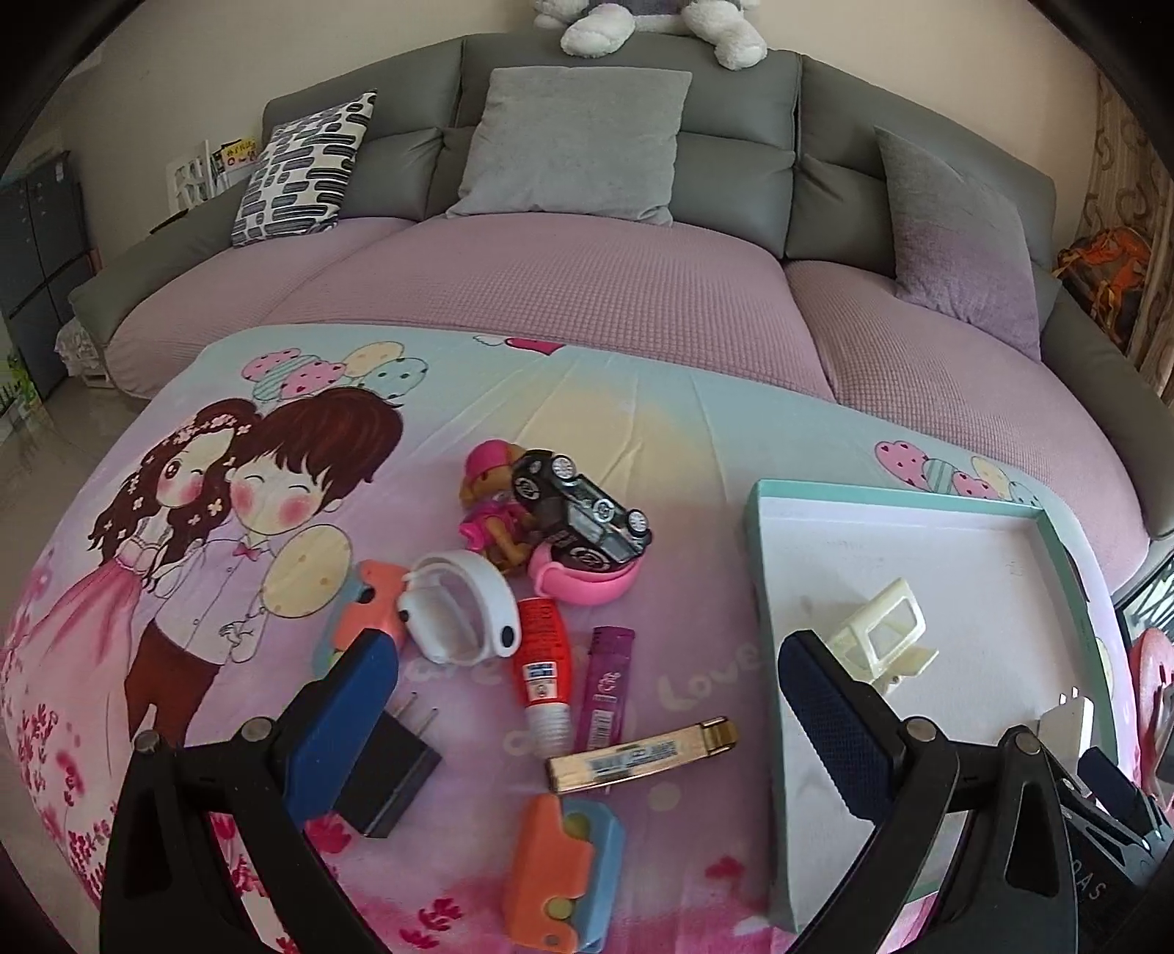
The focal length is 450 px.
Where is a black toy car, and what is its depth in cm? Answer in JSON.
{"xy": [588, 531], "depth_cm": 19.8}
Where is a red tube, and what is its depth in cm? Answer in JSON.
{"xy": [544, 654], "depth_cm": 19.2}
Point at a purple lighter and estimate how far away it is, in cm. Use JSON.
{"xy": [601, 720], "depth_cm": 18.0}
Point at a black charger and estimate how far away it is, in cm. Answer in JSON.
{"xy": [393, 766], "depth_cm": 14.5}
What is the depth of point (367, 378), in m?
0.336
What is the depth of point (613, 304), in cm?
44.2
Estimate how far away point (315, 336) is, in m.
0.395
